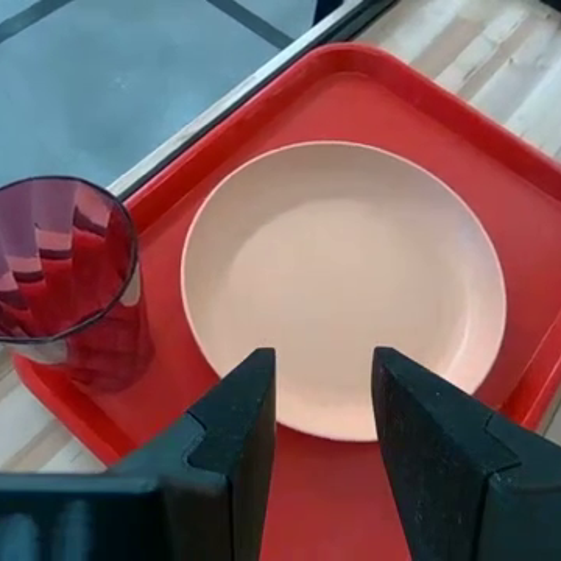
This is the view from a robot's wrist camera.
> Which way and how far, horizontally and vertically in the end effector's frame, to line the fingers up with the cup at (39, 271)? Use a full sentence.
It's 15.5 centimetres to the left and 3.9 centimetres down in the gripper's frame.
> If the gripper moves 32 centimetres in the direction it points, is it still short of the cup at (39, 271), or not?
No
